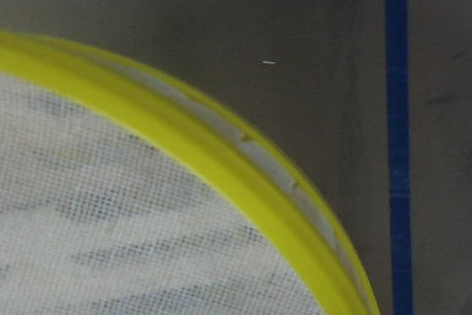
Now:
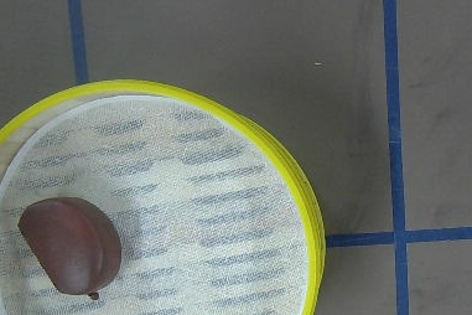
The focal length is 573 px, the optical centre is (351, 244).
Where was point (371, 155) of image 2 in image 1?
[358, 216]
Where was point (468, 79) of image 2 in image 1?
out of view
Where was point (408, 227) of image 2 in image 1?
out of view
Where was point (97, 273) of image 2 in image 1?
out of view
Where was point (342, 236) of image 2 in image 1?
out of view
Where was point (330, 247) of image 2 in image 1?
out of view
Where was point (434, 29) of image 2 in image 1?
out of view
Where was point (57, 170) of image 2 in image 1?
out of view
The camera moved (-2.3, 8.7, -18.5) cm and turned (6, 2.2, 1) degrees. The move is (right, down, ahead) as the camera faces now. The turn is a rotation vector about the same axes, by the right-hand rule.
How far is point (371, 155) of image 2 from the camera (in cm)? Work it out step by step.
In image 1: (358, 216)
Lens distortion: small
Without the rotation = (358, 216) rotated by (-6, -2.2, -1) degrees = (336, 276)
Parallax in y = 276 − 155 = 121 px
Pixels from centre = 276 − 244 = 32 px
Depth = (focal length × move down − pixels from centre × move ahead) ÷ parallax = (573 × 8.7 − 32 × (-18.5)) ÷ 121 = (4985.1 − (-592)) ÷ 121 = 5577.1 ÷ 121 = 46.1 cm
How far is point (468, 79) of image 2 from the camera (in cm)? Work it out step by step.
In image 1: out of view, so can't triangulate
Depth by eye ≈ 45.8 cm
